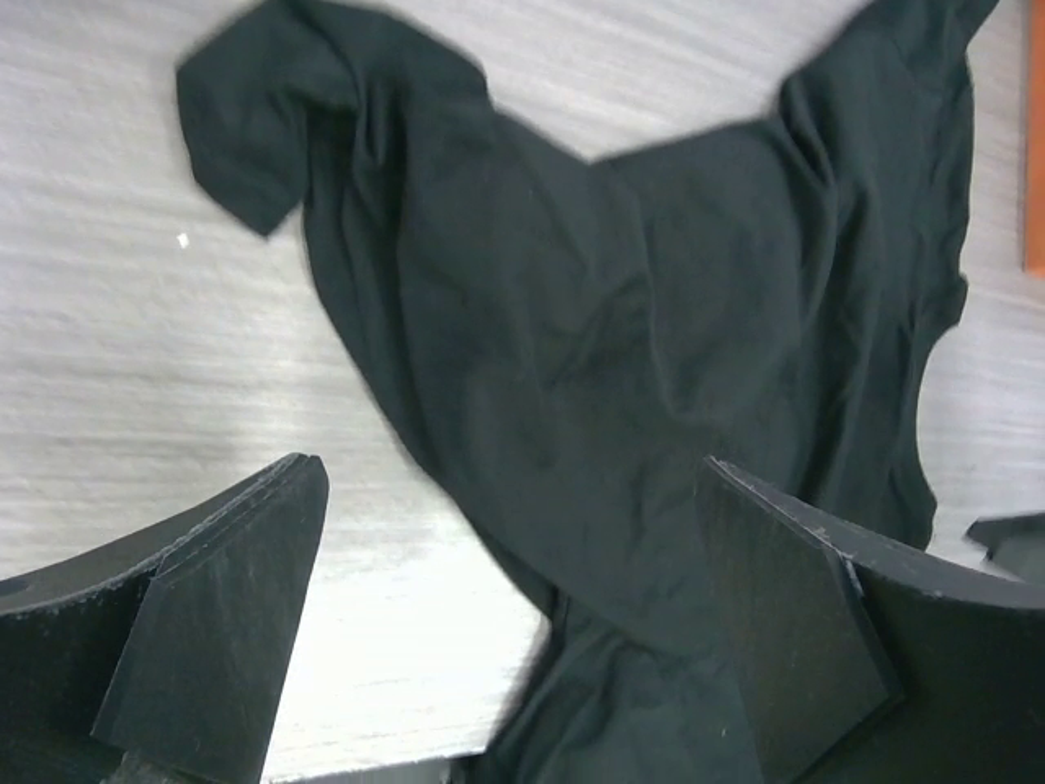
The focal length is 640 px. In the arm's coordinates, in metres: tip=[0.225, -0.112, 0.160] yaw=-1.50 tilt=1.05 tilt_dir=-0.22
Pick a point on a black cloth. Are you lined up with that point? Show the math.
Black cloth: pixel (567, 327)
Going straight down, the gripper lands at: (363, 469)
Gap right in the image ~ 0.079 m
Gap up in the image ~ 0.062 m
Image right, in the arm's axes = (cos(yaw), sin(yaw)) = (cos(-1.50), sin(-1.50)) = (0.071, -0.997)
Image up, in the arm's axes = (-sin(yaw), cos(yaw)) = (0.997, 0.071)
Move = gap right * image right + gap up * image up = 0.079 * (0.071, -0.997) + 0.062 * (0.997, 0.071) = (0.067, -0.074) m
New position = tip + move = (0.225, -0.112) + (0.067, -0.074) = (0.292, -0.186) m
Length of the move = sqrt(0.067**2 + (-0.074)**2) = 0.100 m
Lined up (within 0.02 m)? 0.100 >= 0.02, so no
